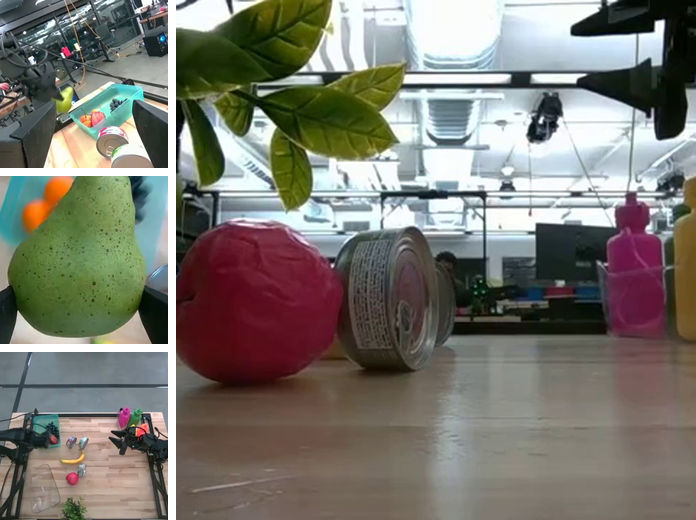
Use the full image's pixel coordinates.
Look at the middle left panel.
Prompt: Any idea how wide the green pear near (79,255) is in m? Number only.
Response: 0.063

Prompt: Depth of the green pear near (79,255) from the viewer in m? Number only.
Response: 0.085

